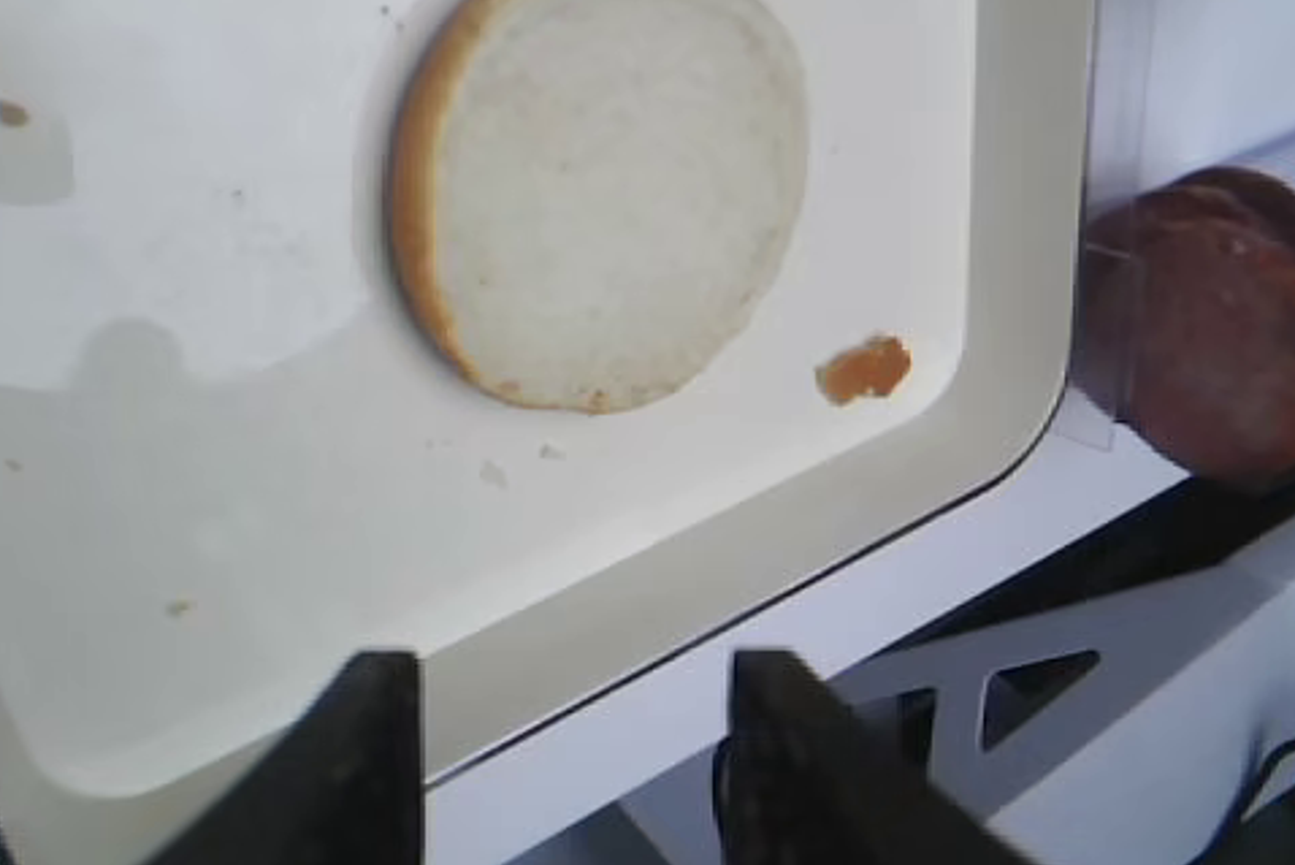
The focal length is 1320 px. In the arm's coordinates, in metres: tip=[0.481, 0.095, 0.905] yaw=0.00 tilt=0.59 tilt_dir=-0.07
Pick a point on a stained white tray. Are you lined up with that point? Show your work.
Stained white tray: at (190, 394)
Spot straight below the gripper: (140, 357)
Gap right in the image ≈ 0.008 m
Gap up in the image ≈ -0.008 m
Image right, in the arm's axes = (cos(yaw), sin(yaw)) = (cos(0.00), sin(0.00)) = (1.000, 0.000)
Image up, in the arm's axes = (-sin(yaw), cos(yaw)) = (0.000, 1.000)
Move = gap right × image right + gap up × image up = 0.008 × (1.000, 0.000) + (-0.008) × (0.000, 1.000) = (0.008, -0.008) m
Target = tip + move = (0.481, 0.095) + (0.008, -0.008) = (0.489, 0.087) m
Distance to move = √(0.008² + (-0.008)²) = 0.011 m
Lined up (within 0.02 m)? 0.011 < 0.02, so yes
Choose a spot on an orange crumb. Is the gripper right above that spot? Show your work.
Orange crumb: at (865, 370)
Spot straight below the gripper: (140, 357)
Gap right in the image ≈ 0.165 m
Gap up in the image ≈ -0.036 m
Image right, in the arm's axes = (cos(yaw), sin(yaw)) = (cos(0.00), sin(0.00)) = (1.000, 0.000)
Image up, in the arm's axes = (-sin(yaw), cos(yaw)) = (0.000, 1.000)
Move = gap right × image right + gap up × image up = 0.165 × (1.000, 0.000) + (-0.036) × (0.000, 1.000) = (0.165, -0.036) m
Target = tip + move = (0.481, 0.095) + (0.165, -0.036) = (0.646, 0.059) m
Distance to move = √(0.165² + (-0.036)²) = 0.169 m
Lined up (within 0.02 m)? 0.169 ≥ 0.02, so no
